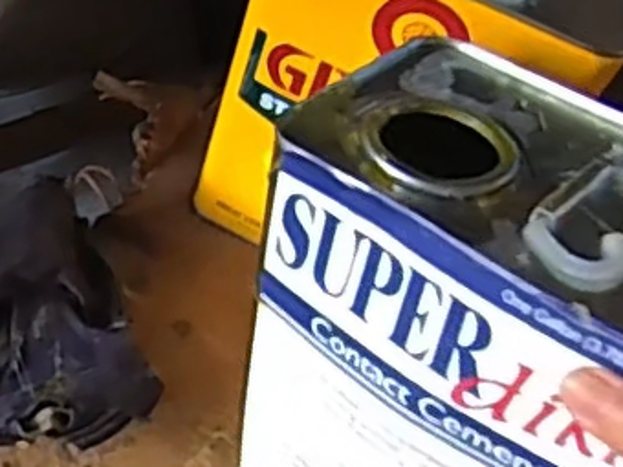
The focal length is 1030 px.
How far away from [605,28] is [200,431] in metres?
0.272

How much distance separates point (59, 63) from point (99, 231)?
400mm

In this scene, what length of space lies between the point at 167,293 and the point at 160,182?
0.256ft

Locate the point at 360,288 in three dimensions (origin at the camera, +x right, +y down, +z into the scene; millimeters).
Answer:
(15, 17, 346)

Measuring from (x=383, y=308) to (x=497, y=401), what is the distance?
44 millimetres

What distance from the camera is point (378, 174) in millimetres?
346

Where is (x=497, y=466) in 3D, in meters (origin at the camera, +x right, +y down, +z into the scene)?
(0.055, 0.071, 0.340)

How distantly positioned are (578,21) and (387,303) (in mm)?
169

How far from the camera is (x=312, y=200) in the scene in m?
0.345

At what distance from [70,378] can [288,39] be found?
18.9 centimetres

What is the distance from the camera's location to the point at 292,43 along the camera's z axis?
0.475m

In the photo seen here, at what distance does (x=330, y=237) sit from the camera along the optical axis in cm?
34.7

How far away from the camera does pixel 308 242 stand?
35.5 cm

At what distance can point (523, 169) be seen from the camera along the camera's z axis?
36.4cm

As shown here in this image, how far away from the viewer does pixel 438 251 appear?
31.8 centimetres

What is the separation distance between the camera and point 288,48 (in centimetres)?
48.1

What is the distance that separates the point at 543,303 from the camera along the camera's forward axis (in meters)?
0.302

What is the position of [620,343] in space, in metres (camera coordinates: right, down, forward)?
(0.079, 0.028, 0.293)
